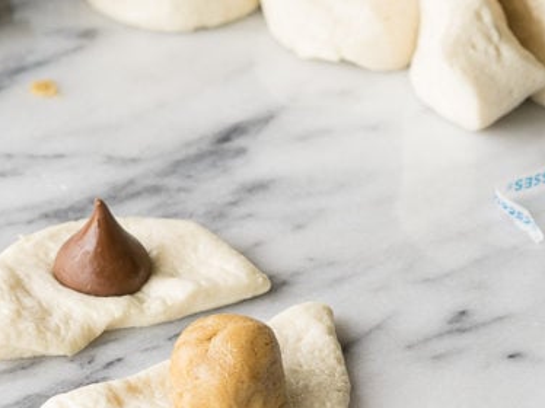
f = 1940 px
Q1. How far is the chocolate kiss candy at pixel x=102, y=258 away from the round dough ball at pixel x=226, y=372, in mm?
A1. 54

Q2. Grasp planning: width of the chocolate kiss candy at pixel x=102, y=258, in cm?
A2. 2.2

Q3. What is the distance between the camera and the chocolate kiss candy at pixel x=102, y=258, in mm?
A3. 457

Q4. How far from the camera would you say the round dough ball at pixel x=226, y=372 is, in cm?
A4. 41.8

